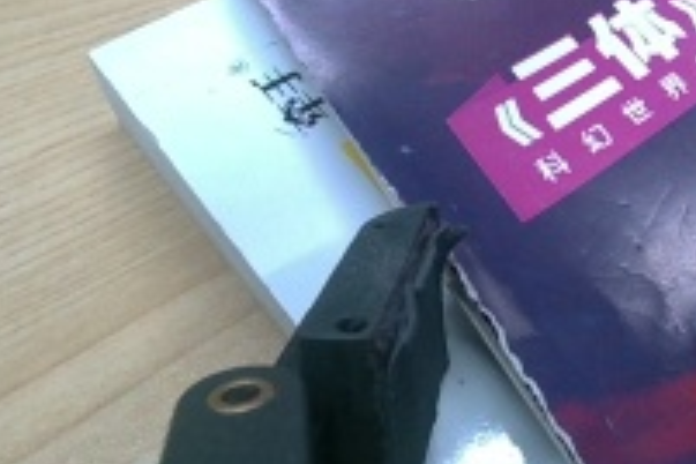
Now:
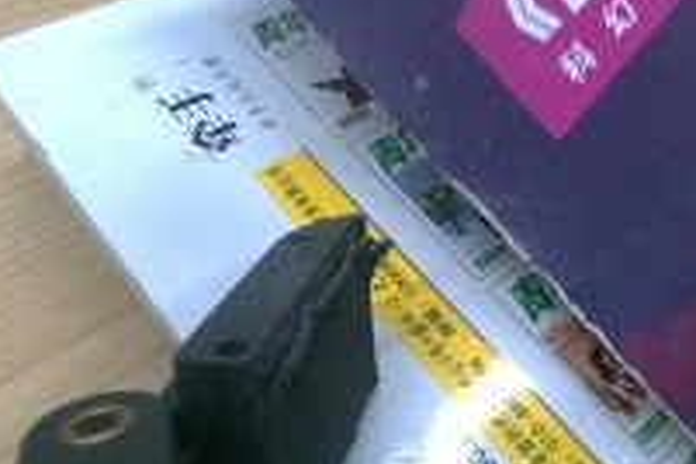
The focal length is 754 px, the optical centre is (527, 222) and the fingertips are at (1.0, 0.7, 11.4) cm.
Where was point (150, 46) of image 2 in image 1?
[243, 33]
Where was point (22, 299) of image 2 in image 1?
[118, 260]
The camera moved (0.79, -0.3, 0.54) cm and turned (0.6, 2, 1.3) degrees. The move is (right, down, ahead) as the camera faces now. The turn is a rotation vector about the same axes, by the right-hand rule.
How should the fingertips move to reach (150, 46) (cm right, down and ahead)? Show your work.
In image 1: (243, 33)
Lens distortion: small
With the camera's turn undone = (243, 33) rotated by (-0.6, -2, -1.3) degrees = (209, 46)
Disparity in x = 209 − 150 = 59 px
Pixels from centre = 209 − 527 = -318 px
Depth = (focal length × move right − pixels from centre × move ahead) ÷ disparity = (754 × 0.79 − (-318) × 0.54) ÷ 59 = (595.66 − (-171.72)) ÷ 59 = 767.38 ÷ 59 = 13.0 cm
Right of the camera = (x − centre x) × depth ÷ focal length = (150 − 527) × 13.0 ÷ 754 = -6.5 cm
Down from the camera = (y − centre y) × depth ÷ focal length = (46 − 222) × 13.0 ÷ 754 = -3.0 cm
From the fingertips = (right, down, depth) − fingertips = (-6.5, -3.0, 13.0) − (1.0, 0.7, 11.4) = (-7.5, -3.7, 1.6) cm
Between the fingers? no
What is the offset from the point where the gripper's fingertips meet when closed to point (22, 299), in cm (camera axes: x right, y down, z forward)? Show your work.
In image 1: (118, 260)
Lens distortion: small
With the camera's turn undone = (118, 260) rotated by (-0.6, -2, -1.3) degrees = (84, 279)
Disparity in x = 84 − 22 = 62 px
Pixels from centre = 84 − 527 = -443 px
Depth = (focal length × move right − pixels from centre × move ahead) ÷ disparity = (754 × 0.79 − (-443) × 0.54) ÷ 62 = (595.66 − (-239.22)) ÷ 62 = 834.88 ÷ 62 = 13.5 cm
Right of the camera = (x − centre x) × depth ÷ focal length = (22 − 527) × 13.5 ÷ 754 = -9.0 cm
Down from the camera = (y − centre y) × depth ÷ focal length = (299 − 222) × 13.5 ÷ 754 = 1.4 cm
From the fingertips = (right, down, depth) − fingertips = (-9.0, 1.4, 13.5) − (1.0, 0.7, 11.4) = (-10.0, 0.7, 2.1) cm
Between the fingers? no
